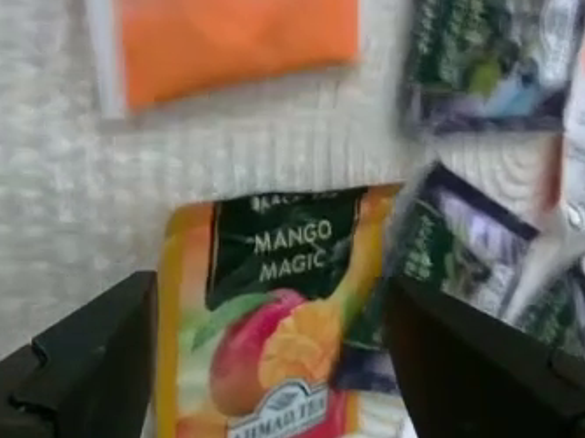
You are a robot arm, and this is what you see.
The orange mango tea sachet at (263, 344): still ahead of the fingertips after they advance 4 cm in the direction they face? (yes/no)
no
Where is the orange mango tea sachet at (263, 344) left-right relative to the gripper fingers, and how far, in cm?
left by 0.3
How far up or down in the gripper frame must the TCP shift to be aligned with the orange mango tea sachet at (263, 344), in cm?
down by 2.3
